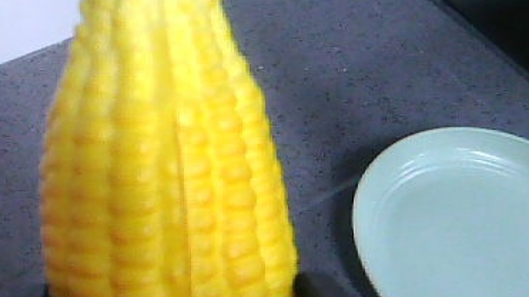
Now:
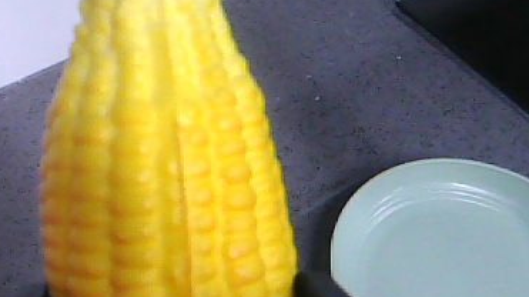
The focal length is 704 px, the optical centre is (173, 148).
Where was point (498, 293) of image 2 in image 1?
[513, 255]
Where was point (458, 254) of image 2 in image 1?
[476, 218]
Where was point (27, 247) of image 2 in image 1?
hidden
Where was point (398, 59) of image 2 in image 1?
[425, 36]
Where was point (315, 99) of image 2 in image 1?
[343, 70]
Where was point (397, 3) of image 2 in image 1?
out of view
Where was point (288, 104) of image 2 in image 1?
[316, 74]
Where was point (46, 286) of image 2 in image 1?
on the gripper
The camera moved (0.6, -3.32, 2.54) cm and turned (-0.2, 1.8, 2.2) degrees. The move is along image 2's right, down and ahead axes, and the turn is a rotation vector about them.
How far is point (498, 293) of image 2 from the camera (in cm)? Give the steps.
Same point in image 1: (513, 255)
Lens distortion: small
Without the rotation = (513, 255) rotated by (0.2, -1.8, -2.2) degrees = (490, 238)
Shift in y = 238 - 293 = -55 px
Pixels from centre = 238 - 148 = 90 px
Depth = (focal length * move down - pixels from centre * move ahead) / shift = (704 * (-3.32) - 90 * 2.54) / (-55) = (-2337.28 - 228.6) / (-55) = -2565.88 / (-55) = 46.7 cm
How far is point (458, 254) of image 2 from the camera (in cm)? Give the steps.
Same point in image 1: (476, 218)
Lens distortion: small
Without the rotation = (476, 218) rotated by (0.2, -1.8, -2.2) degrees = (452, 204)
Shift in y = 204 - 254 = -50 px
Pixels from centre = 204 - 148 = 56 px
Depth = (focal length * move down - pixels from centre * move ahead) / shift = (704 * (-3.32) - 56 * 2.54) / (-50) = (-2337.28 - 142.24) / (-50) = -2479.52 / (-50) = 49.6 cm
